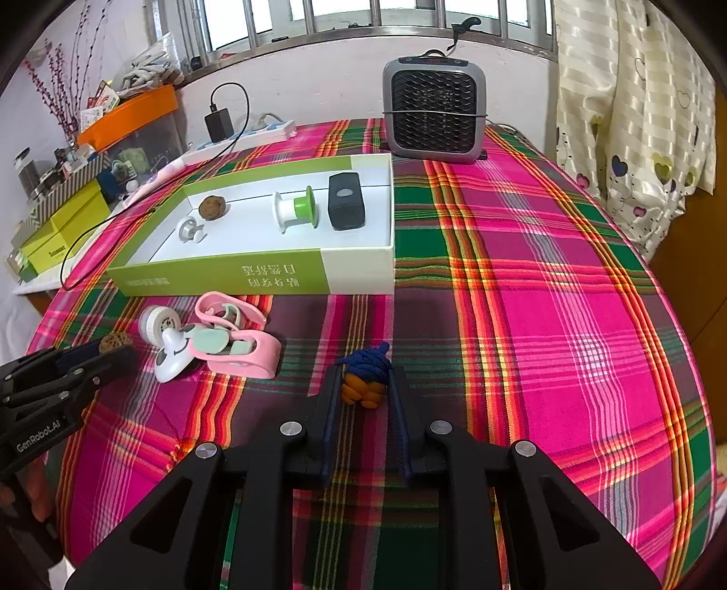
- please estimate depth for the grey heater @ 434,111
- 23.9 centimeters
- How far does the spot at 367,218 lie from the point of view of this shot?
- 21.7 centimeters
- How far off is the spot at 405,332 from whoever took this picture?
- 14.7 centimeters
- How far is it from the grey heater @ 434,111 over to the spot at 405,332?
- 24.5 centimeters
- Depth to the spot at 409,298, please.
- 16.2 centimeters
- If you measured straight from the spot at 409,298 to the spot at 301,273 with a ruler, what would you get?
- 6.4 centimeters
